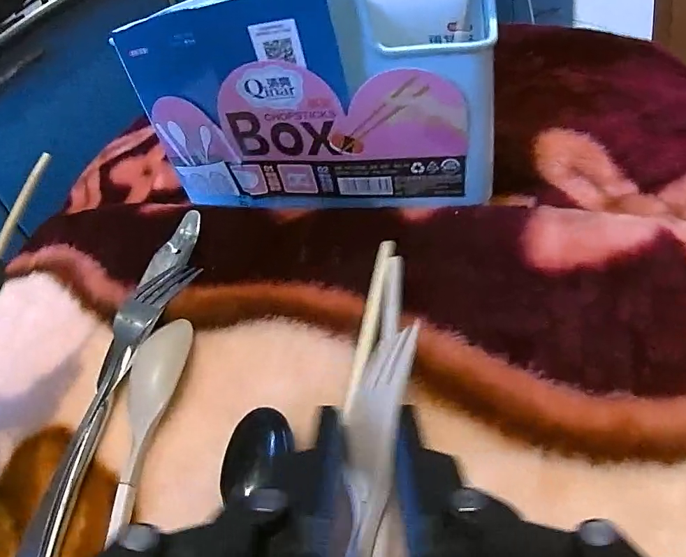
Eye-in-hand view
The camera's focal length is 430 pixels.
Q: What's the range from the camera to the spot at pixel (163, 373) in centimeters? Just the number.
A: 16.2
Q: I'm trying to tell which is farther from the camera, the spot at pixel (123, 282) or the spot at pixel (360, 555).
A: spot at pixel (123, 282)
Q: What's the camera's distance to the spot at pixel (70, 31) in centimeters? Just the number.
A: 44.2
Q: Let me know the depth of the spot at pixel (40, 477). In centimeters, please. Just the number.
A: 14.6
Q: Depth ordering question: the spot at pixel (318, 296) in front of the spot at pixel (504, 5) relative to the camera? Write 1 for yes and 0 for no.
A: 1
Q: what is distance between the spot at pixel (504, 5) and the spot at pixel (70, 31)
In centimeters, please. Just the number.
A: 99.8
